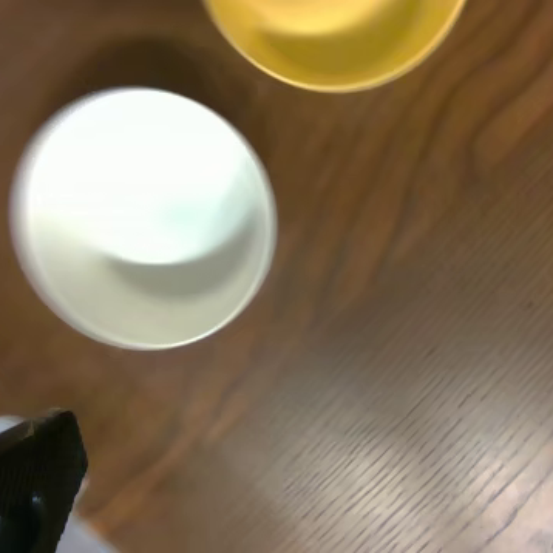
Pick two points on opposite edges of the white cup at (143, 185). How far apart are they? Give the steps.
True span ≈ 12.6 cm
Edges: (143, 88), (143, 348)
Span in pixels = 348 − 88 = 260 px
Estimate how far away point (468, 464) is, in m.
0.29
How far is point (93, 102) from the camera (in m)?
0.23
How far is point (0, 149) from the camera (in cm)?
27.0
